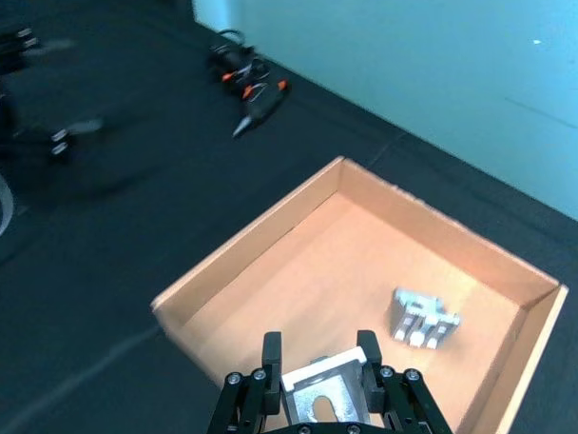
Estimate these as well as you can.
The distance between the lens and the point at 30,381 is 24 cm.
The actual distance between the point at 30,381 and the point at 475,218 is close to 38 cm.
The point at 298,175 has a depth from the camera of 38 cm.
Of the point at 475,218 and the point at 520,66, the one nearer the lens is the point at 475,218.
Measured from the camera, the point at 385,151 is 41 cm away.
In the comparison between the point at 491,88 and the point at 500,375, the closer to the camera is the point at 500,375.
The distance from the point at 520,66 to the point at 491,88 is 5 cm.
